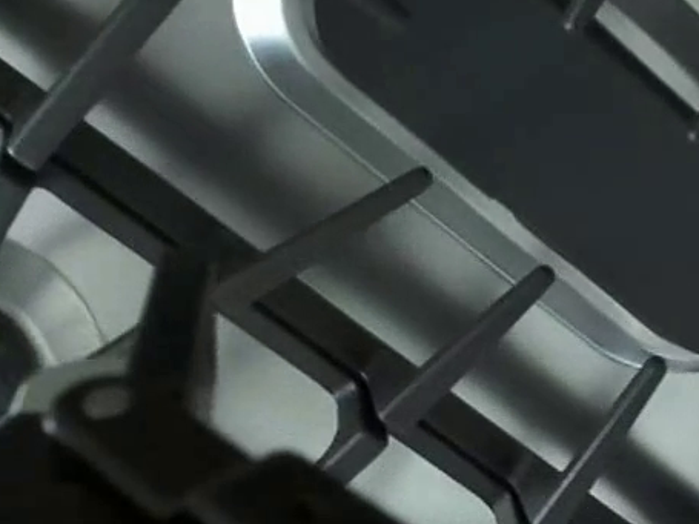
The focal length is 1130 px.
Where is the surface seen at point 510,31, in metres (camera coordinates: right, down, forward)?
(0.052, -0.075, 0.363)

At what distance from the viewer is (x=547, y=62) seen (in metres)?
0.368

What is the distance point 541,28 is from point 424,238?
99 millimetres

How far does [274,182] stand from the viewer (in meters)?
0.412

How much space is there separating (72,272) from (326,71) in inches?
4.80

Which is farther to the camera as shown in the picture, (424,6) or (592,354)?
(592,354)

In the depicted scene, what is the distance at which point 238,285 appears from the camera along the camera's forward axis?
1.209 feet

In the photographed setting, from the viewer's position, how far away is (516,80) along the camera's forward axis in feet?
1.218

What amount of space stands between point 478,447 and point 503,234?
0.078 m

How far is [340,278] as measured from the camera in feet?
1.414

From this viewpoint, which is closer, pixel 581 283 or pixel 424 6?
pixel 424 6

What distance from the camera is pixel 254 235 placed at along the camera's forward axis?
1.373 ft

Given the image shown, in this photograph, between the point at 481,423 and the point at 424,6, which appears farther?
the point at 481,423

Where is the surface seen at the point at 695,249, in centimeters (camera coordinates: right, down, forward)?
(12.2, -0.5, 40.6)

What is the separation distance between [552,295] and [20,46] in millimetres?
219

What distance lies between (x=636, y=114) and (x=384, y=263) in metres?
0.110

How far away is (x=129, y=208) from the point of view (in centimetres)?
37.9

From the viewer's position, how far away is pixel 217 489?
0.097 m

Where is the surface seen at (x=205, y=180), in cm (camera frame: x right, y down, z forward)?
(-5.3, -3.0, 40.8)

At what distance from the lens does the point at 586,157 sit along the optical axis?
0.387m

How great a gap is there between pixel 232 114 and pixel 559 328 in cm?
15.7
